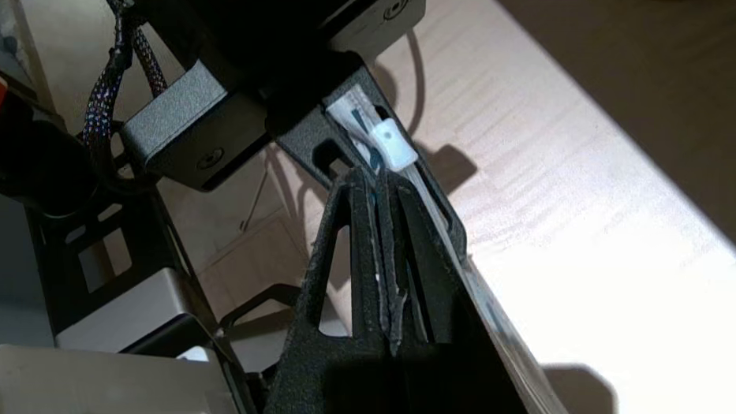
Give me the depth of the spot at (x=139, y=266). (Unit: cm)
It's about 48.9 cm away.
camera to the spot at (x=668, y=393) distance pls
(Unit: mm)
About 261 mm.
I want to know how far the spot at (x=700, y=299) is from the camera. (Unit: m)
Approximately 0.270 m.
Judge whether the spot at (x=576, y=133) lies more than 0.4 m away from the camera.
Nope
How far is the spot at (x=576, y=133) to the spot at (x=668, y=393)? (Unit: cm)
About 14.7 cm.
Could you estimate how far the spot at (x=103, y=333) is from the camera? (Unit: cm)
Close to 46.6 cm.
